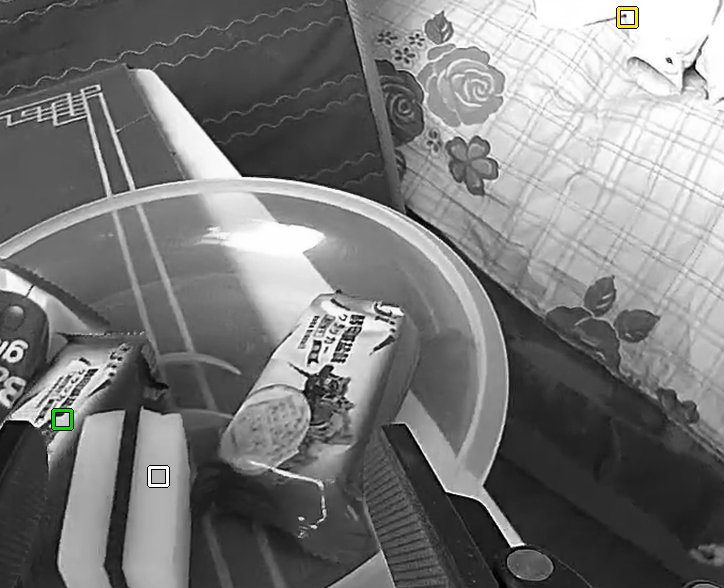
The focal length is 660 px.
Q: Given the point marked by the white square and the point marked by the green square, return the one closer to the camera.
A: point marked by the white square
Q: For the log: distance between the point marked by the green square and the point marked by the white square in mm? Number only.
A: 56
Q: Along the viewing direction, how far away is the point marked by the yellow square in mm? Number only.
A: 825
